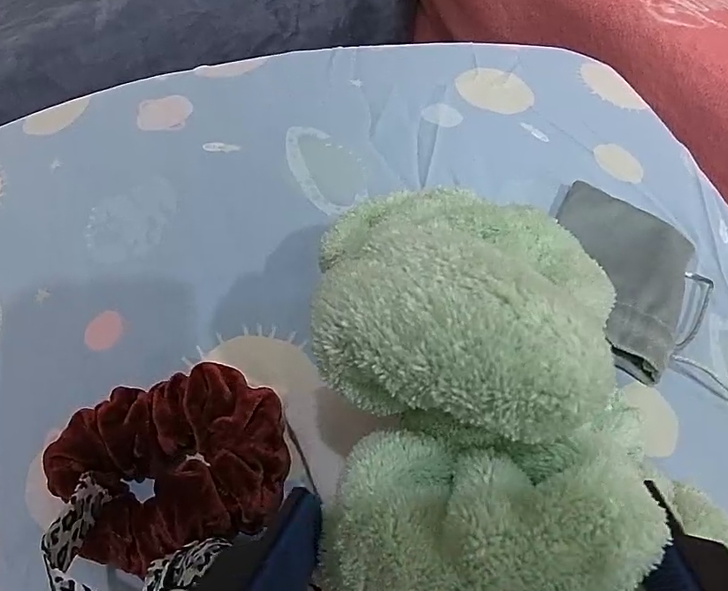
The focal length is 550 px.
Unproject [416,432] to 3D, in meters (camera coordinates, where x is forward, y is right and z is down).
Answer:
(0.103, 0.010, 0.027)

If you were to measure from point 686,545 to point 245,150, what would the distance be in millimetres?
262

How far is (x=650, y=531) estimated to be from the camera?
0.079 m

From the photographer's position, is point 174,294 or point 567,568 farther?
point 174,294

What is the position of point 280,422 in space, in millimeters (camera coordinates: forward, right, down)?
(177, -29, 42)

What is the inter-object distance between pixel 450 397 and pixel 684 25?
417 mm

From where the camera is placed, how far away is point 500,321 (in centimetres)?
9.2

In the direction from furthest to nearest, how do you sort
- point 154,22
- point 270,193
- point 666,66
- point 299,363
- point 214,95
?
point 154,22 > point 666,66 > point 214,95 > point 270,193 > point 299,363

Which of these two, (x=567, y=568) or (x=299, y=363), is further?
(x=299, y=363)

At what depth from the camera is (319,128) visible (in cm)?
28.9

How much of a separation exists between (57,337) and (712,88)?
44.6 centimetres

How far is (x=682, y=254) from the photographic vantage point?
0.241 metres

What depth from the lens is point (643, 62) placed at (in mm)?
366

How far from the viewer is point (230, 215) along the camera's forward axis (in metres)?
0.251

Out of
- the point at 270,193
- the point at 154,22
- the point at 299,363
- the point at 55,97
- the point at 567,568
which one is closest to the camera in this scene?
the point at 567,568

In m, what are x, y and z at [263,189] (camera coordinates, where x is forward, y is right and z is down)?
(0.260, -0.050, -0.052)

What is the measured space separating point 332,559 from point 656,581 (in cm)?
6.4

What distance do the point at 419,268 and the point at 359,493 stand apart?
4.4 centimetres

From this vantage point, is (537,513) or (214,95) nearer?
(537,513)

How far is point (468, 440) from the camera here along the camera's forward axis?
9.8 centimetres

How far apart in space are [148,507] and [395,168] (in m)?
0.195

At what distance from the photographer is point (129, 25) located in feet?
1.353

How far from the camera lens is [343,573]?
9.7 centimetres
